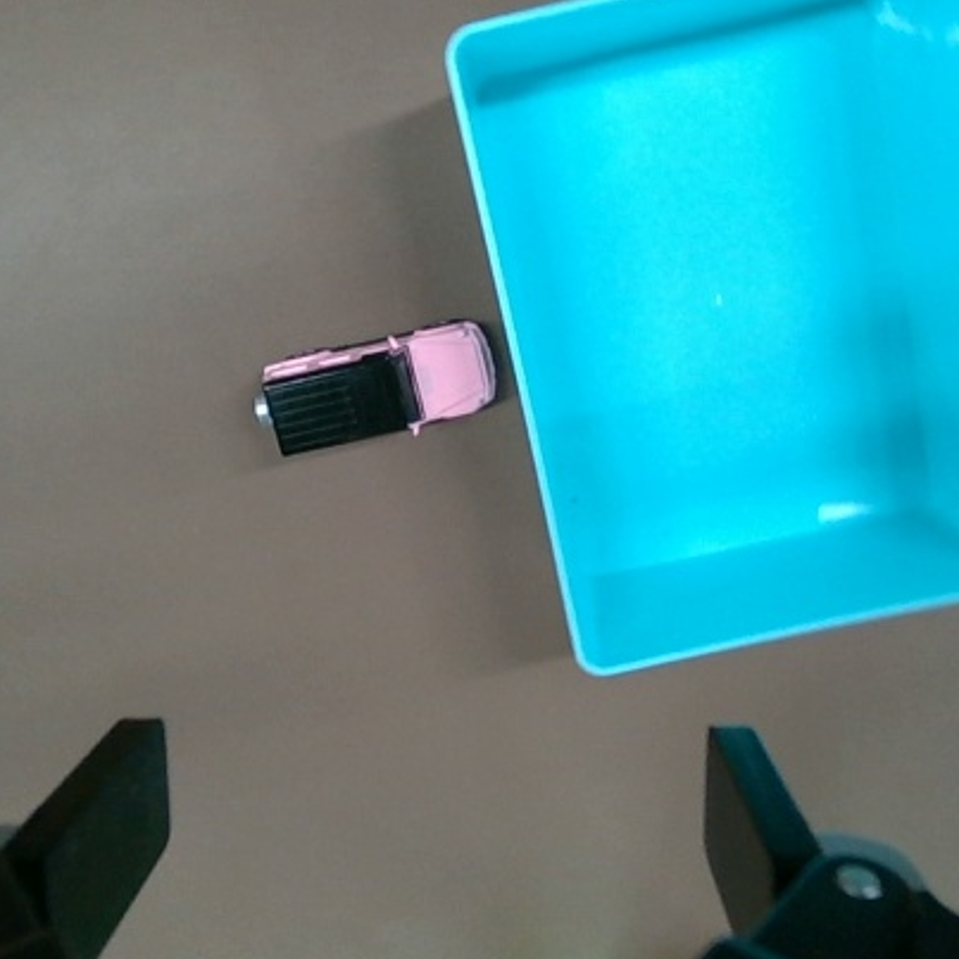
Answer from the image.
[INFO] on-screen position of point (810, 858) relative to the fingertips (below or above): below
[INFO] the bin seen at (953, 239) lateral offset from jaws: right: 9.3 inches
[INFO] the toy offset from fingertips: left: 2.1 inches, up: 1.3 inches, forward: 13.6 inches
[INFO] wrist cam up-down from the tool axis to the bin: up: 4.3 inches
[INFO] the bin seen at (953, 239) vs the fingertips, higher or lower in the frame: higher
